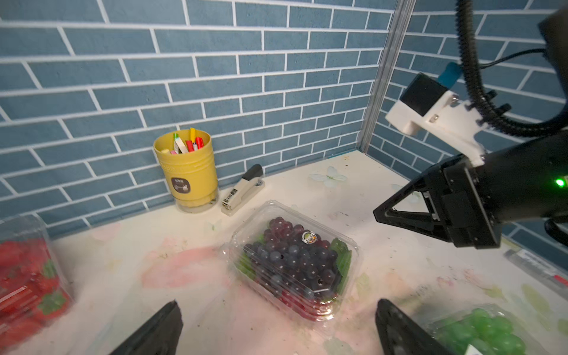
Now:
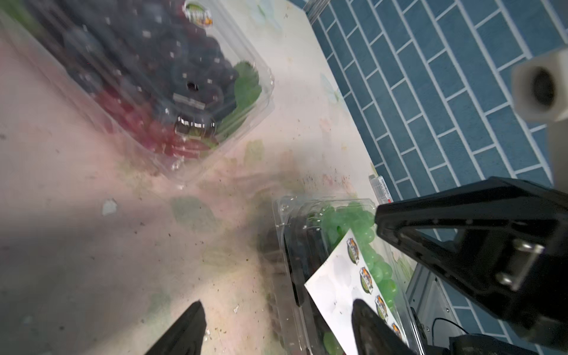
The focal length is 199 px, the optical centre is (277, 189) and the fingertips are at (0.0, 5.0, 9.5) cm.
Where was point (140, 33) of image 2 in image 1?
[292, 262]
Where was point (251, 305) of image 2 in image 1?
out of view
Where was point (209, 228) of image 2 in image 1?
out of view
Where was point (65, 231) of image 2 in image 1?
out of view
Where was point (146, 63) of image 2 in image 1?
[297, 275]
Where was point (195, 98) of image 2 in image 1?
[323, 286]
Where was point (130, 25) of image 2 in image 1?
[287, 261]
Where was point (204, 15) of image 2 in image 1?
[311, 235]
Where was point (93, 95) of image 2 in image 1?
[278, 297]
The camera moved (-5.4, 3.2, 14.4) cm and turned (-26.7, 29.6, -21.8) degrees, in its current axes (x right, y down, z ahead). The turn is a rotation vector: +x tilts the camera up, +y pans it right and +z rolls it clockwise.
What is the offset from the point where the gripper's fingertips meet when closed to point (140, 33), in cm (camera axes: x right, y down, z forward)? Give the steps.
In image 1: (292, 262)
Lens distortion: small, but non-square pixels can throw off triangulation
Estimated depth ≈ 12.8 cm
Right of the camera ≈ -8.8 cm
Down from the camera ≈ -9.5 cm
From the fingertips = (right, down, depth) − fingertips = (-8.8, -9.5, 12.8) − (0.0, 5.0, 9.5) = (-8.8, -14.5, 3.3) cm
Would the fingertips close on that exact spot? no
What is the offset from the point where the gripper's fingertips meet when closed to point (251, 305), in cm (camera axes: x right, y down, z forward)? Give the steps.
In image 1: out of view, so can't triangulate
Estimated depth ≈ 20.2 cm
Right of the camera ≈ -2.7 cm
Down from the camera ≈ 10.9 cm
From the fingertips = (right, down, depth) − fingertips = (-2.7, 10.9, 20.2) − (0.0, 5.0, 9.5) = (-2.7, 5.9, 10.7) cm
Would the fingertips close on that exact spot? no
